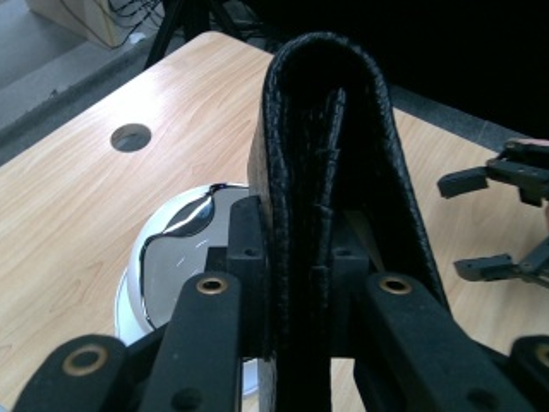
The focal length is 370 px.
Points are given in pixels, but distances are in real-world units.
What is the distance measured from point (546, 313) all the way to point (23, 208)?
519 millimetres

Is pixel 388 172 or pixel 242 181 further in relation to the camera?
pixel 242 181

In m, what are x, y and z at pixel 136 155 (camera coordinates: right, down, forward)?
(-0.163, -0.060, 0.425)

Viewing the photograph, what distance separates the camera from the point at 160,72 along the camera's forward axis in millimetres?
515

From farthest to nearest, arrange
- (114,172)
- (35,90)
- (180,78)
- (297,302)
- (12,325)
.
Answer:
(35,90) → (180,78) → (114,172) → (12,325) → (297,302)

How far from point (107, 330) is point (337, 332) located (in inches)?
11.34

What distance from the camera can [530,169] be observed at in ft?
1.050

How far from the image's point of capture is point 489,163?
0.345 metres

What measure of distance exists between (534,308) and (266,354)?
0.369 m

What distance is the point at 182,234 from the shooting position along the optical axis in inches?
9.38

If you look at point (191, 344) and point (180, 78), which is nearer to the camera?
point (191, 344)

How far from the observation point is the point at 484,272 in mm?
297

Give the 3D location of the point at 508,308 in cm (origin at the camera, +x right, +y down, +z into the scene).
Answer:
(21.2, 9.3, 35.5)

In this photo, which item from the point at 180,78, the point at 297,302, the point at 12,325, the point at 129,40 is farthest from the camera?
the point at 129,40

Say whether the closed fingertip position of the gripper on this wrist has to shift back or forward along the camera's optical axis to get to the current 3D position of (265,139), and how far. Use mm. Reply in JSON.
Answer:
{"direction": "back", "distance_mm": 29}

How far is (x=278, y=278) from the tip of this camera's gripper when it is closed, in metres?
0.036

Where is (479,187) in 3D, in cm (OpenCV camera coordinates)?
(18.5, -1.6, 35.4)

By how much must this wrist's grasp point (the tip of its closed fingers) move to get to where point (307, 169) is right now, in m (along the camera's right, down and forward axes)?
(0.008, -0.016, -0.026)

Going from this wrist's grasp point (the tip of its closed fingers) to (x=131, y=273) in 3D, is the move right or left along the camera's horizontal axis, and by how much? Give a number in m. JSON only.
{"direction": "left", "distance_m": 0.095}

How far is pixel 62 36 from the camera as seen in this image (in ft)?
4.905

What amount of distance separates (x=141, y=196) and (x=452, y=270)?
32.2 centimetres

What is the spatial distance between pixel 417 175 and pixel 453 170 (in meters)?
0.045

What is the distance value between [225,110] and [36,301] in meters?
0.304

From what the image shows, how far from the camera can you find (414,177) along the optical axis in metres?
0.438

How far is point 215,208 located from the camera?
0.255 metres

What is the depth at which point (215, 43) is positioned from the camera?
1.847ft

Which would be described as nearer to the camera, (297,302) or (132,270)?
(297,302)
